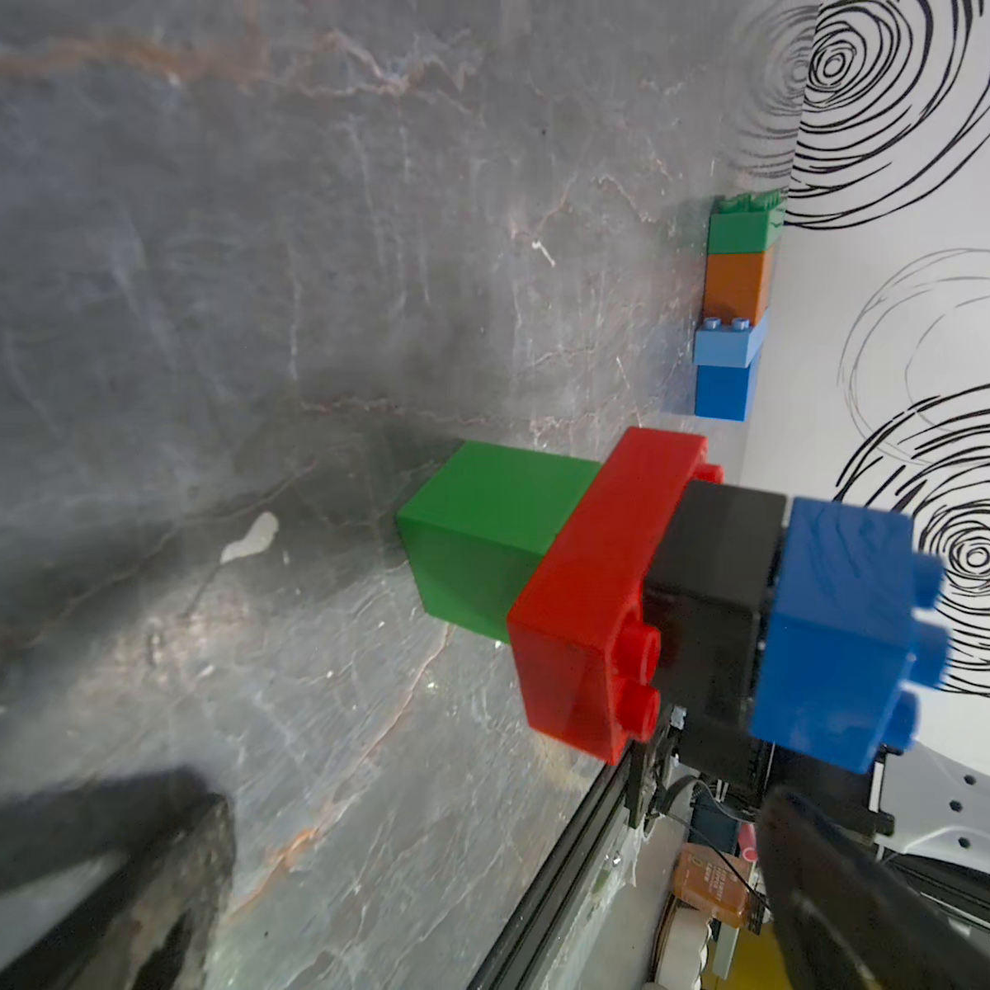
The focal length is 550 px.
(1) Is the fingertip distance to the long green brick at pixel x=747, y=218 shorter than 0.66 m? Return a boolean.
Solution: true
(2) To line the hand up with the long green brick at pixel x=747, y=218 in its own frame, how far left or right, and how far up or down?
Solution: right 0.144 m, then up 0.080 m
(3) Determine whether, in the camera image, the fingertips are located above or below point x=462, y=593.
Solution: below
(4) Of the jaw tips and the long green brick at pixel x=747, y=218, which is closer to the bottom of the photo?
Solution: the jaw tips
